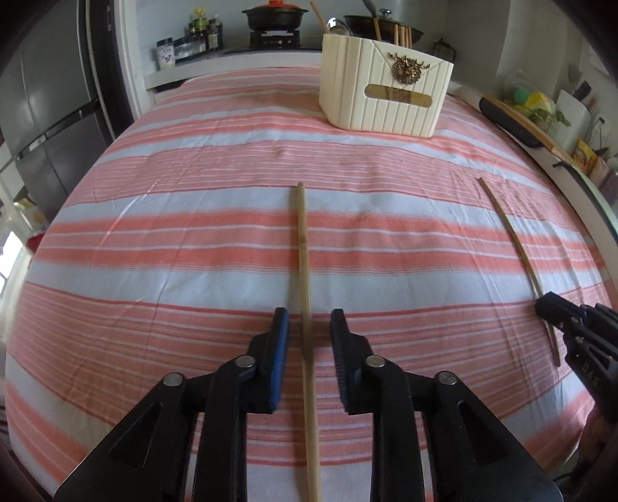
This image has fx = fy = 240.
(1) What's the camera's distance to the spot at (155,308)? In centimeters, please.
Solution: 12.4 centimeters
(2) Say the depth of the spot at (469,130). In centimeters, please.
Solution: 33.7 centimeters
(3) distance from camera to the spot at (508,307)? In centimeters, please.
Solution: 13.4 centimeters
(4) The spot at (279,237) is how far from the camera? In centimeters, please.
Solution: 16.3 centimeters
(5) Give me the range from the camera to the spot at (433,358). In centimeters, please.
Solution: 11.5 centimeters
